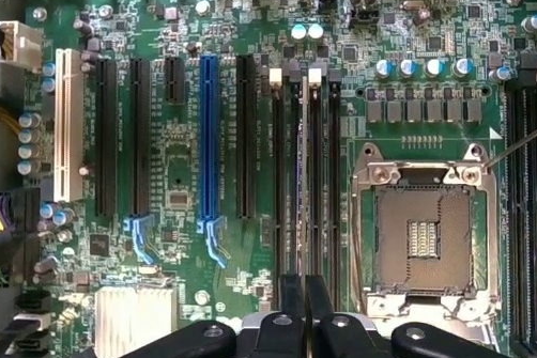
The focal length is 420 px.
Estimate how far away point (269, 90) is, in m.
0.238
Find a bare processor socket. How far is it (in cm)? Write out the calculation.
Location: (426, 235)
Edge pixels: (351, 242), (497, 242)
Size in pixels = 497 - 351 = 146 px
Physical size ≈ 7.8 cm
Depth = focal length * physical size / size in pixels = 420 * 7.8 / 146 = 22.4 cm
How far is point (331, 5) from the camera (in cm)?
23.4
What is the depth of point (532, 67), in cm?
21.9
